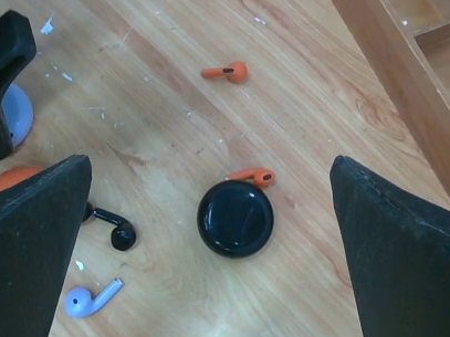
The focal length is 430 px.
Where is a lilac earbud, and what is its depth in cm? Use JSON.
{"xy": [80, 304], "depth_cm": 24.2}
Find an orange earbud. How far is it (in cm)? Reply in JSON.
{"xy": [261, 177], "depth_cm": 28.6}
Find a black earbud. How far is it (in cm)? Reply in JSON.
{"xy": [124, 235], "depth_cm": 26.1}
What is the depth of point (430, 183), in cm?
32.2
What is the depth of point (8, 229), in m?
0.095
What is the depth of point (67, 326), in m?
0.248
